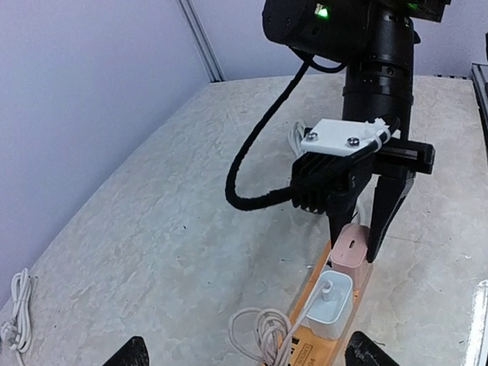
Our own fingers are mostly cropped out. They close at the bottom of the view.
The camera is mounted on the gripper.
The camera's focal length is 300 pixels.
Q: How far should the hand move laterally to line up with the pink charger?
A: Right: 8.2 centimeters
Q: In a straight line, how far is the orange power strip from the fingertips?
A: 15.4 centimeters
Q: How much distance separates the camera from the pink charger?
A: 22.3 centimeters
